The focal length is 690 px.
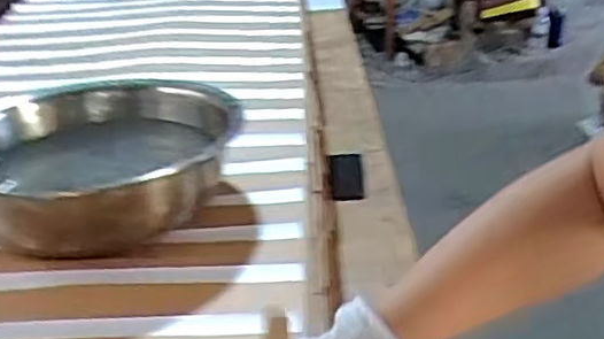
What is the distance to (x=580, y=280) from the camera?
0.452 meters

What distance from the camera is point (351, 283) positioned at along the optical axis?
1.142 metres

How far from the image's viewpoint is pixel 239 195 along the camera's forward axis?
3.004 ft

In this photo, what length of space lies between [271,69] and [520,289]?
975mm

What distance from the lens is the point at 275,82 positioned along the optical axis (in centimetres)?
128.2

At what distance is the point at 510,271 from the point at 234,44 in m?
1.158

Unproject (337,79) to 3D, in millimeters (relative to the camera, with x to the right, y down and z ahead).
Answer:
(98, -249, 1932)

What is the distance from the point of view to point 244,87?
124.6 centimetres

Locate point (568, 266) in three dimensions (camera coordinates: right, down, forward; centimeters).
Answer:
(17.4, 6.3, 44.6)

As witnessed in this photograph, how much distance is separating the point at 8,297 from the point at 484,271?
530 mm

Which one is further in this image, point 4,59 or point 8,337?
point 4,59

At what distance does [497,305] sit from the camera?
449mm

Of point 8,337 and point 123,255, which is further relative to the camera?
point 123,255

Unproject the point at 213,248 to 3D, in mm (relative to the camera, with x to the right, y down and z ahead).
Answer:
(-104, 93, 814)

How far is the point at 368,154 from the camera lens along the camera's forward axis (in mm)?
1498

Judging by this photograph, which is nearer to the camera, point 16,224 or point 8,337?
point 8,337

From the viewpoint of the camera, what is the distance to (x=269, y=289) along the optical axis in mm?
742

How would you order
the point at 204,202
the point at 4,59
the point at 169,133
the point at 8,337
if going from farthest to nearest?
1. the point at 4,59
2. the point at 169,133
3. the point at 204,202
4. the point at 8,337

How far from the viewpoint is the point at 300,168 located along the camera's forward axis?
1.006 metres

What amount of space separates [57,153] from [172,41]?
24.41 inches

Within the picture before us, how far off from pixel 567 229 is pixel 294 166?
1.966 feet

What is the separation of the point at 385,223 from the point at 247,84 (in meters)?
0.358

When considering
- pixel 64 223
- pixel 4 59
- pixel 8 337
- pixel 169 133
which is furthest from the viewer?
pixel 4 59
